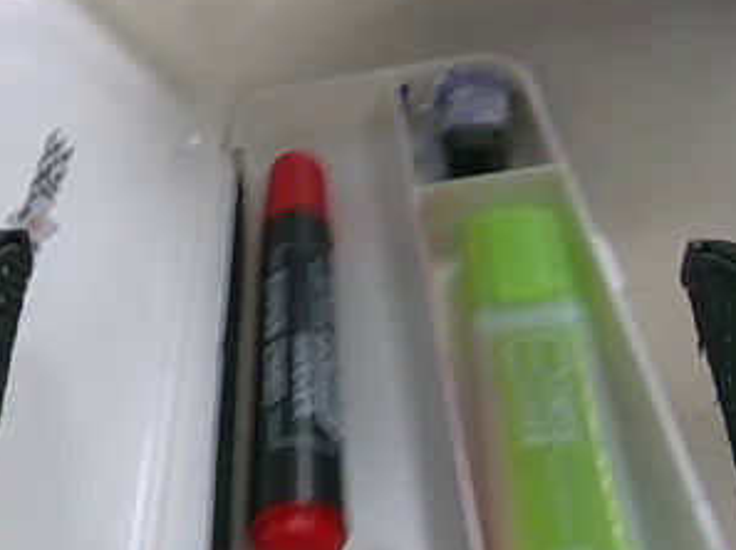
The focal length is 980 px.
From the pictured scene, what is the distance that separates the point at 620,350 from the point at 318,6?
21.3 cm

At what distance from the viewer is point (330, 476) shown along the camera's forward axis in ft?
0.603

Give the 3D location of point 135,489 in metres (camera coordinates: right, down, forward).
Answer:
(-0.044, 0.040, 0.182)

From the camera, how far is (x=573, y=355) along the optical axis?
19.9 centimetres

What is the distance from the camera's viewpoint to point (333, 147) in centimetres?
28.6

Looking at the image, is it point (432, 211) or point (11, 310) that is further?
point (432, 211)

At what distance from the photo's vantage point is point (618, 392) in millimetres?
197

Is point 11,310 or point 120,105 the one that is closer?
point 11,310

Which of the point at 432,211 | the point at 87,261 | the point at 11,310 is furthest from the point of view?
the point at 432,211

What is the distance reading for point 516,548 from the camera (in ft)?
0.564

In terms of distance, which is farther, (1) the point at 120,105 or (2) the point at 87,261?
(1) the point at 120,105

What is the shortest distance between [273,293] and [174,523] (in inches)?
2.37

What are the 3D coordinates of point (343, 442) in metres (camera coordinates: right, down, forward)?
(-0.006, 0.035, 0.210)

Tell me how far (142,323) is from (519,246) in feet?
0.281

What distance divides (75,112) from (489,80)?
11.6 centimetres

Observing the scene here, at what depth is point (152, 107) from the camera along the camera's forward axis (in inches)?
10.40

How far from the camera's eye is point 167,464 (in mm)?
189

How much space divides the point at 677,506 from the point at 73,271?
0.407 ft

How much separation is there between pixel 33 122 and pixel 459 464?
0.389 ft

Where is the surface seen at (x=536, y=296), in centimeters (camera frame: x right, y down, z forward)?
(3.5, 0.4, 21.2)

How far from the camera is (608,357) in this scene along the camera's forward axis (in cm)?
20.3

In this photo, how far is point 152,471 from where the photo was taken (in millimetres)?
187

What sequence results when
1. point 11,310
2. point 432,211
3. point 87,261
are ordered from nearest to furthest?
point 11,310
point 87,261
point 432,211
